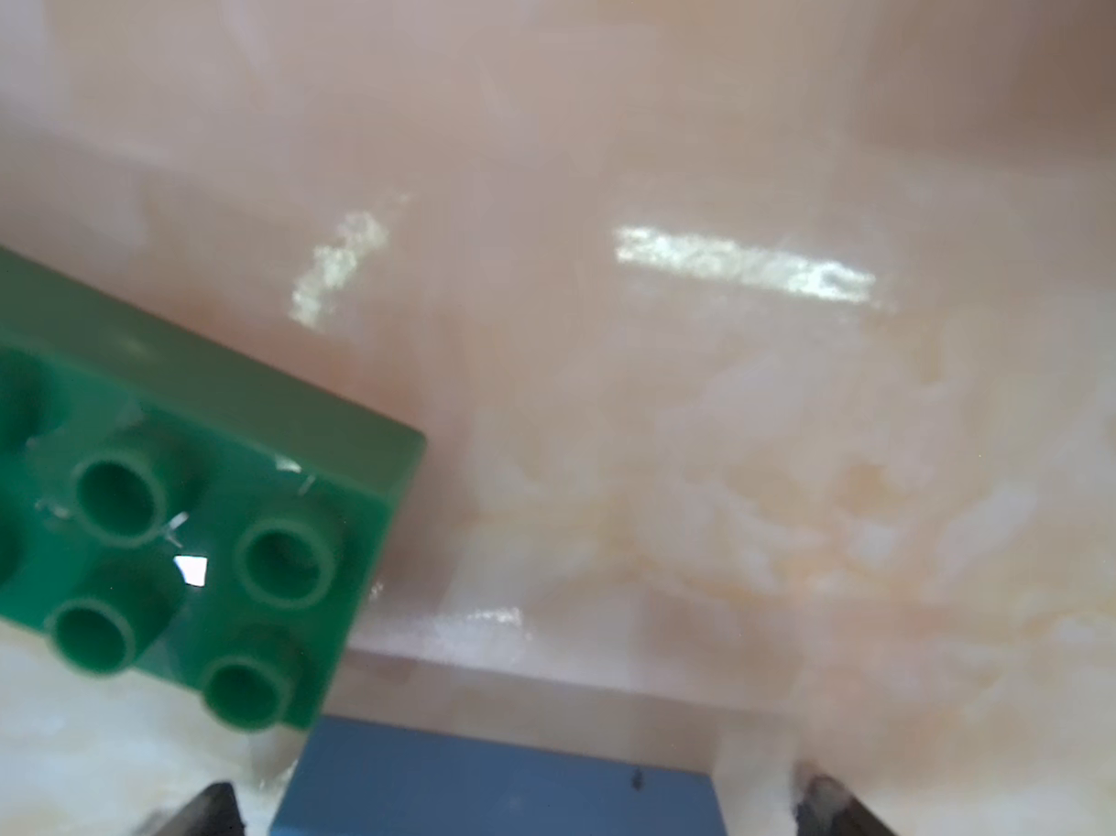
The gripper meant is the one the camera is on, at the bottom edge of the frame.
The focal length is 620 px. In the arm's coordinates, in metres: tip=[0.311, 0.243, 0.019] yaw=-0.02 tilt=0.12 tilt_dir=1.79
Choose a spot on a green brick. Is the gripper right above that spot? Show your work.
Green brick: pixel (58, 480)
Spot straight below the gripper: (516, 821)
Gap right in the image ≈ -0.046 m
Gap up in the image ≈ 0.058 m
Image right, in the arm's axes = (cos(yaw), sin(yaw)) = (cos(-0.02), sin(-0.02)) = (1.000, -0.020)
Image up, in the arm's axes = (-sin(yaw), cos(yaw)) = (0.020, 1.000)
Move = gap right × image right + gap up × image up = -0.046 × (1.000, -0.020) + 0.058 × (0.020, 1.000) = (-0.045, 0.059) m
Goal = tip + move = (0.311, 0.243) + (-0.045, 0.059) = (0.266, 0.302) m
Length of the move = √((-0.045)² + 0.059²) = 0.074 m
Lined up (within 0.02 m)? 0.074 ≥ 0.02, so no
